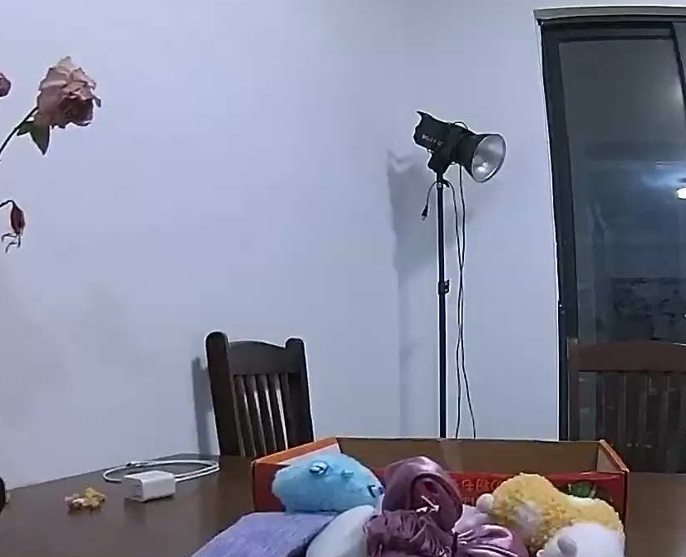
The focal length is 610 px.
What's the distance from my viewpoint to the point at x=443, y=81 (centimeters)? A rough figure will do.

244

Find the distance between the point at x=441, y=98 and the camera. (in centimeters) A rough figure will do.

244

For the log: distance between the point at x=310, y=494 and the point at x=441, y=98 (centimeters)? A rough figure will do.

223

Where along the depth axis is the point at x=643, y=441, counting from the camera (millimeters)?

1403

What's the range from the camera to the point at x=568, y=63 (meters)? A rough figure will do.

2.36

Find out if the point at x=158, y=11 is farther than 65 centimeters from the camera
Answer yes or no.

yes

